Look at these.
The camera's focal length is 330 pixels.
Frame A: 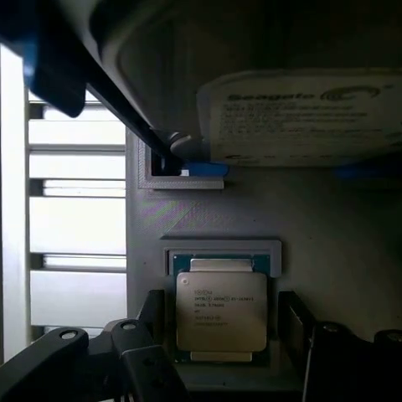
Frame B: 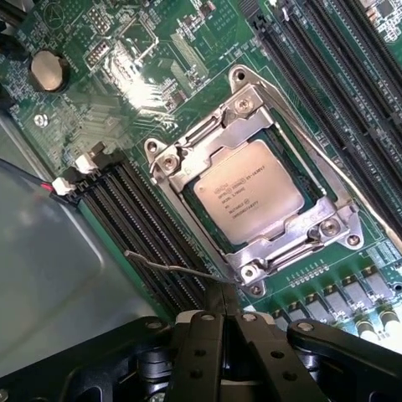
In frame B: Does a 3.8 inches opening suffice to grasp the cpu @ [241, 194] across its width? yes
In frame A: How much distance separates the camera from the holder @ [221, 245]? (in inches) 6.0 inches
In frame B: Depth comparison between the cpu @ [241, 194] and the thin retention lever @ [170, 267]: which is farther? the thin retention lever
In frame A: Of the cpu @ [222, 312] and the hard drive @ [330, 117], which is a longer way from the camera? the cpu
